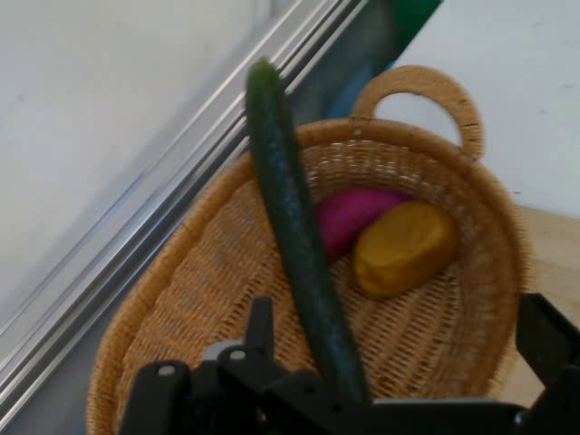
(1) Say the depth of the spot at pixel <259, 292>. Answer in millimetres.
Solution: 482 millimeters
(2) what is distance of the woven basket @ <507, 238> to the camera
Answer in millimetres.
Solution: 402 millimeters
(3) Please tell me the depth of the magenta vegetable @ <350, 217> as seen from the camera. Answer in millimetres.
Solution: 450 millimeters
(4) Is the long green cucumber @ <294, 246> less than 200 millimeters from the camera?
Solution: no
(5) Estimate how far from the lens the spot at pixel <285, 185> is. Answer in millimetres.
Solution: 419 millimeters
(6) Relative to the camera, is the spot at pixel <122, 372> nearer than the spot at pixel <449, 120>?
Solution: yes
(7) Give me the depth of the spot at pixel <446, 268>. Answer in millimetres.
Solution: 447 millimeters
